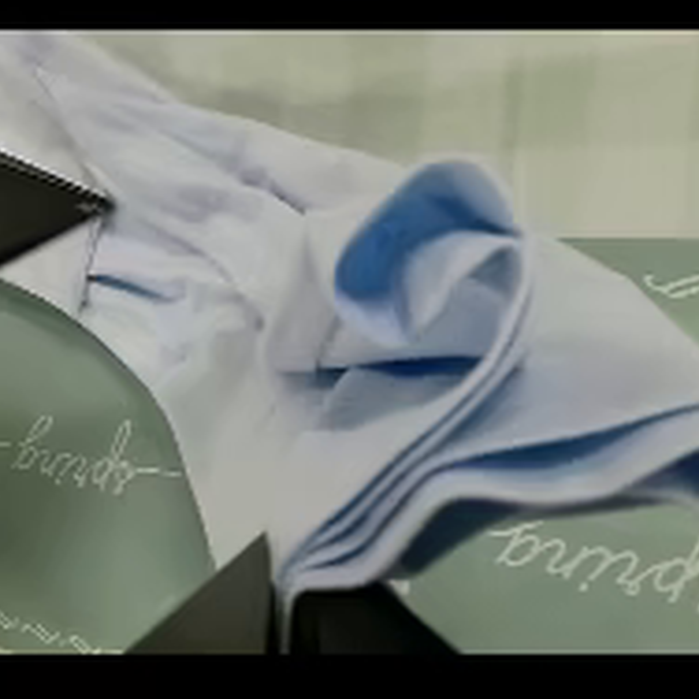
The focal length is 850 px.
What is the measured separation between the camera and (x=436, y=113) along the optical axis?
41.6 centimetres

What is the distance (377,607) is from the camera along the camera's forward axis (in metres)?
0.147

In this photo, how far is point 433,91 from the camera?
41.8 centimetres

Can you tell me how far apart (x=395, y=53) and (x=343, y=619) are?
34.2 cm

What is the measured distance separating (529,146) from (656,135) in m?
0.052

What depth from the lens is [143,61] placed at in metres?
0.498

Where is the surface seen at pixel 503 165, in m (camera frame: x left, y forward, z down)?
(-0.070, 0.401, -0.084)

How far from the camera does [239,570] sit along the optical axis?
164 mm

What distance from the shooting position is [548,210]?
393mm

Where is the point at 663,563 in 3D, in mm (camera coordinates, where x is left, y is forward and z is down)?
(-131, 365, 90)

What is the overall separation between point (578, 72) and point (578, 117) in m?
0.019

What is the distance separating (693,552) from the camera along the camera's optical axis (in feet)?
1.185

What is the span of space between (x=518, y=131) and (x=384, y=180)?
0.218ft

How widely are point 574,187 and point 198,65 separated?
223 millimetres

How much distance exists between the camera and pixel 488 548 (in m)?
0.399

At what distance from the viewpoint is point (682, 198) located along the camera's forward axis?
0.369 meters

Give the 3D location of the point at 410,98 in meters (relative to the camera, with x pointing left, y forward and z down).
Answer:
(-0.029, 0.423, -0.121)

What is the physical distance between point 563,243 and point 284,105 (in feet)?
0.545
